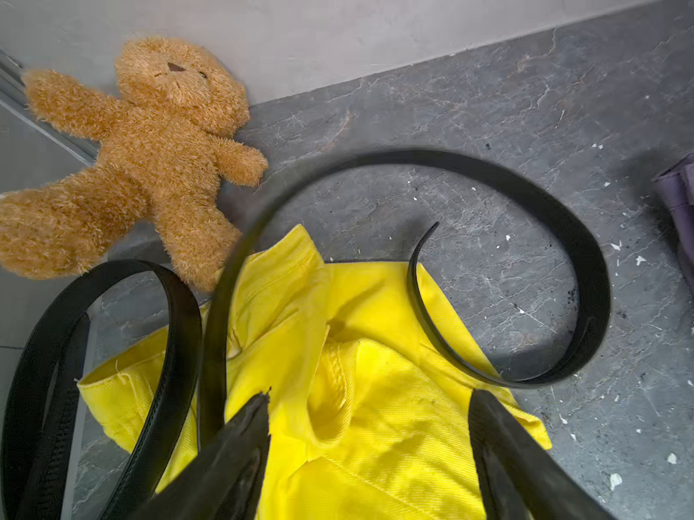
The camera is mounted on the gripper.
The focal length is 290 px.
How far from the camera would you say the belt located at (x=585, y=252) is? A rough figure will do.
Maybe 29 centimeters.
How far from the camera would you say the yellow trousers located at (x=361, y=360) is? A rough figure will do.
Maybe 26 centimeters.
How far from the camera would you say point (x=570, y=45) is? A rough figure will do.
Maybe 39 centimeters.
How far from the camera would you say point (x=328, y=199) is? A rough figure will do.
Maybe 37 centimeters.
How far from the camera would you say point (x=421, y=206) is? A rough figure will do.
Maybe 35 centimeters.
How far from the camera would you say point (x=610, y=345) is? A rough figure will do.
Maybe 26 centimeters.
